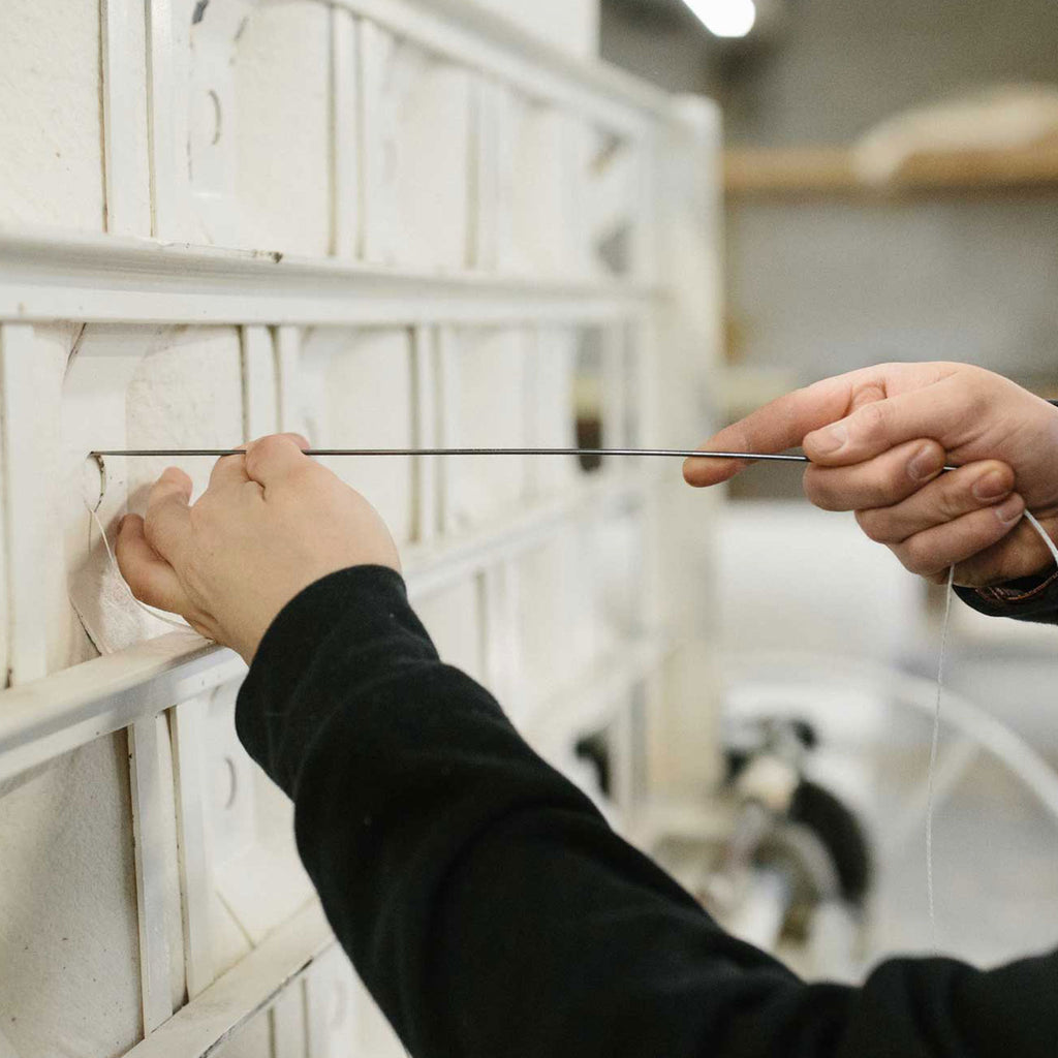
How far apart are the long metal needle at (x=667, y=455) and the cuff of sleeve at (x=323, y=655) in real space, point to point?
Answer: roughly 16.7 cm
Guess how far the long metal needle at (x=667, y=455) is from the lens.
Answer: roughly 74.1 cm
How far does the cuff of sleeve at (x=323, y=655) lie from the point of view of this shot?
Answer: roughly 65.9 cm
